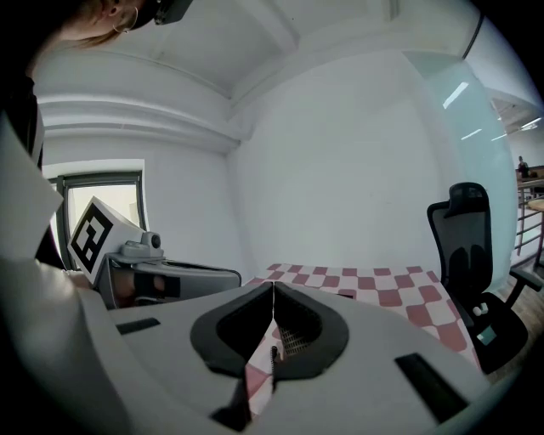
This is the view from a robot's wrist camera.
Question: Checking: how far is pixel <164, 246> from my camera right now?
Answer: Roughly 97.0 centimetres from the viewpoint.

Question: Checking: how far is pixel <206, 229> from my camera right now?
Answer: Roughly 137.3 centimetres from the viewpoint.

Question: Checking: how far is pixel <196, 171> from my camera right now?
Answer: Roughly 132.1 centimetres from the viewpoint.

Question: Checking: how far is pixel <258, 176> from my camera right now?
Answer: Roughly 143.2 centimetres from the viewpoint.

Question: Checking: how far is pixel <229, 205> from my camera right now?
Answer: Roughly 168.9 centimetres from the viewpoint.

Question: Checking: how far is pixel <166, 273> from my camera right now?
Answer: Roughly 8.5 centimetres from the viewpoint.

